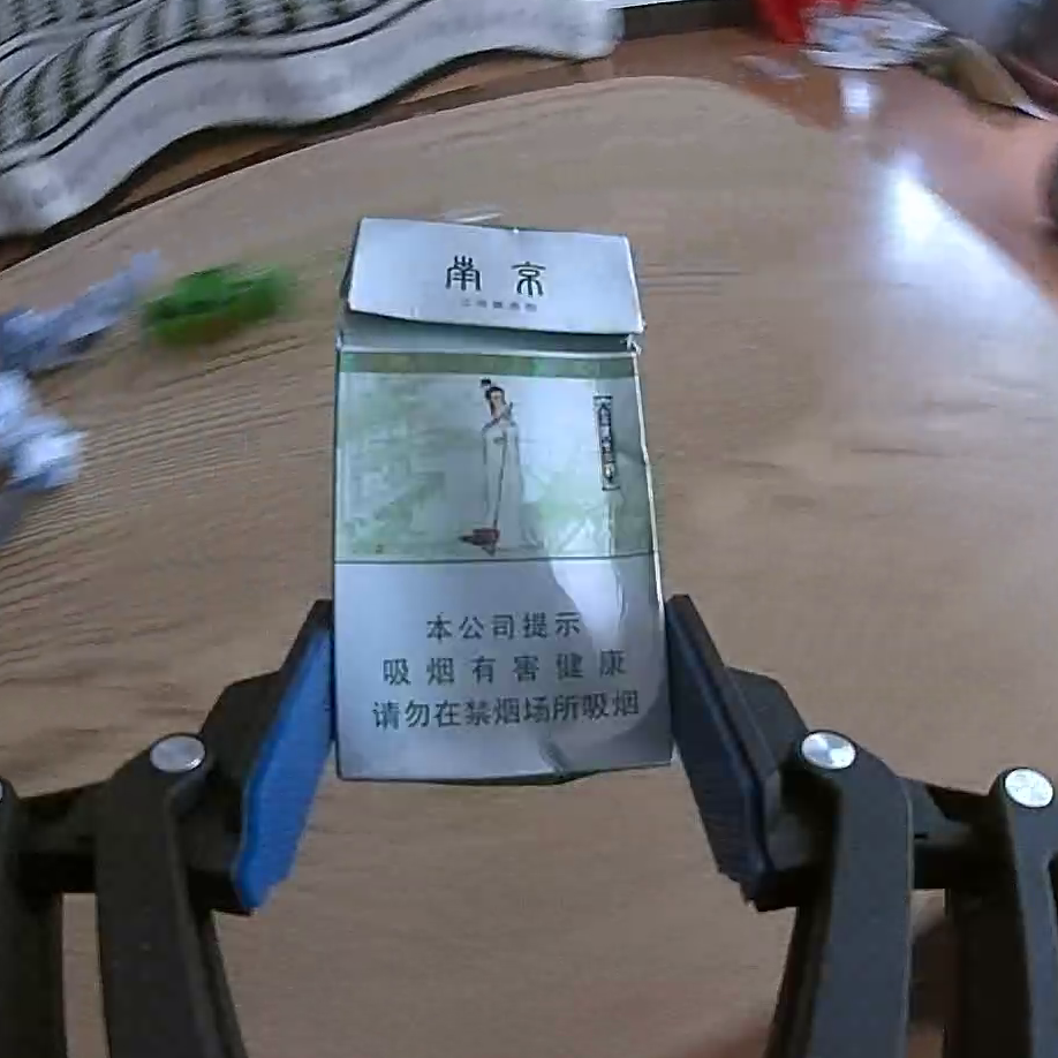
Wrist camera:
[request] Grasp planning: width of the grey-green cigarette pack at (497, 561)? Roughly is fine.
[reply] About 5 cm
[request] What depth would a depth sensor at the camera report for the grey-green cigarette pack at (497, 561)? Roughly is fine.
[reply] About 11 cm
